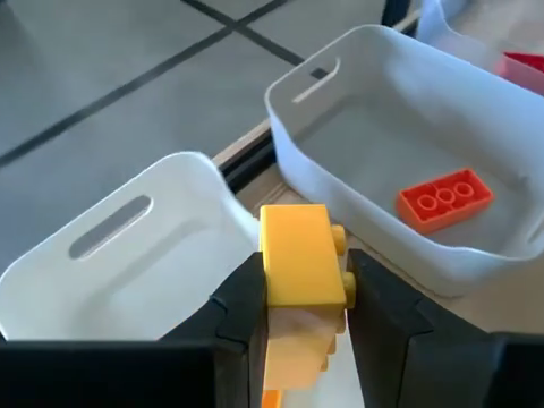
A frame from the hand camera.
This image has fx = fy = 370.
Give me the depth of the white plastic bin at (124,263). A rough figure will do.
About 26 cm.

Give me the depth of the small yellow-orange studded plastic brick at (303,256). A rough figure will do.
About 10 cm.

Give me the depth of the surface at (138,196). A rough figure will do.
About 23 cm.

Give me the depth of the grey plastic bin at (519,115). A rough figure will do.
About 27 cm.

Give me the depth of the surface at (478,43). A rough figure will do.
About 33 cm.

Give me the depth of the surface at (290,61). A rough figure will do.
About 184 cm.

